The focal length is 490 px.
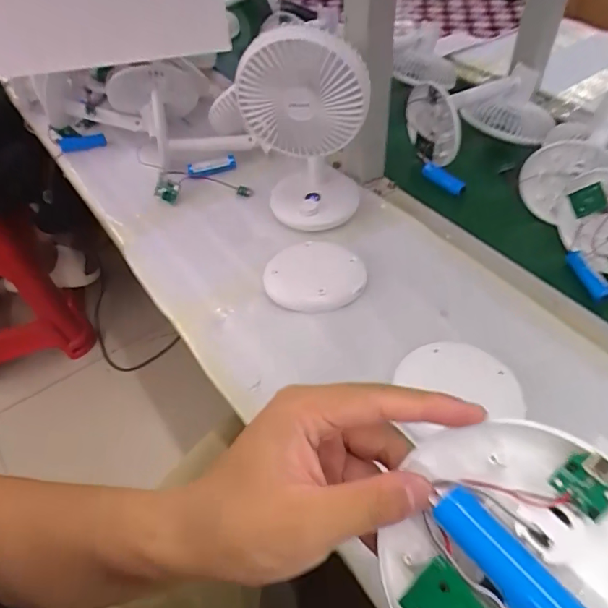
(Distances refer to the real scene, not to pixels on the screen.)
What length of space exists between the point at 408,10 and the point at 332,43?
2.209 feet

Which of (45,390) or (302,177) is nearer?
(302,177)

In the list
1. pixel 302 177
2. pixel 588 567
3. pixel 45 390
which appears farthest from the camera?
pixel 45 390

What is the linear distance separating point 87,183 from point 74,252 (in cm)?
90.7

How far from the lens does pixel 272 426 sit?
221 millimetres

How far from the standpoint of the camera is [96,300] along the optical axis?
1543 millimetres

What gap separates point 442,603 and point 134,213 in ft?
1.92

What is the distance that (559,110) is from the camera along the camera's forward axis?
2.385 feet

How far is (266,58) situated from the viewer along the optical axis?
46.2 centimetres

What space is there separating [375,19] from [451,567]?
15.58 inches

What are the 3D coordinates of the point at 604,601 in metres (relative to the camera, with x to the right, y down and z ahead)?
(0.105, 0.104, 0.171)

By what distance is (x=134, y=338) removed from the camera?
1560 millimetres

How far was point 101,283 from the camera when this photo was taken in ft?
4.98

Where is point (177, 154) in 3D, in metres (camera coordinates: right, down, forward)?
(-0.180, -0.213, 0.694)

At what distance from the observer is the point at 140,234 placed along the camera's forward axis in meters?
0.62

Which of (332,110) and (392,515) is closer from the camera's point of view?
(392,515)

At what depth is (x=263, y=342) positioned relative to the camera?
0.49 meters

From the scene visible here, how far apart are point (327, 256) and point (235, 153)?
0.26m

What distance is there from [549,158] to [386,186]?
18.9 centimetres

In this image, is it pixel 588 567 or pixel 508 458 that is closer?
pixel 588 567

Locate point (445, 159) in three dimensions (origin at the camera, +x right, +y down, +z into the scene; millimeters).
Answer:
(187, -191, 647)

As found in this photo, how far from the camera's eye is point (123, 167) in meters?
0.72

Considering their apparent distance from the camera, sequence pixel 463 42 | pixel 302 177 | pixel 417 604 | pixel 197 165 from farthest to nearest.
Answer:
pixel 463 42 → pixel 197 165 → pixel 302 177 → pixel 417 604
